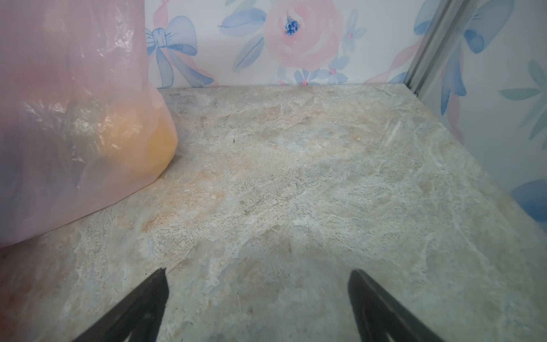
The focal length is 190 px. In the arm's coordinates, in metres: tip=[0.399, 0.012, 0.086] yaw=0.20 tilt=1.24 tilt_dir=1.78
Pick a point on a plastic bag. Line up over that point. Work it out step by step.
Plastic bag: at (88, 133)
Where the gripper would land: (260, 314)
Offset right in the image ≈ -0.148 m
Offset up in the image ≈ 0.115 m
Image right, in the arm's axes = (cos(yaw), sin(yaw)) = (cos(0.20), sin(0.20)) = (0.980, 0.199)
Image up, in the arm's axes = (-sin(yaw), cos(yaw)) = (-0.199, 0.980)
Move = offset right × image right + offset up × image up = -0.148 × (0.980, 0.199) + 0.115 × (-0.199, 0.980) = (-0.168, 0.083) m
Goal = tip + move = (0.399, 0.012) + (-0.168, 0.083) = (0.231, 0.095) m
Length of the move = √((-0.168)² + 0.083²) = 0.187 m
Lined up before the move (within 0.02 m)? 0.187 ≥ 0.02, so no
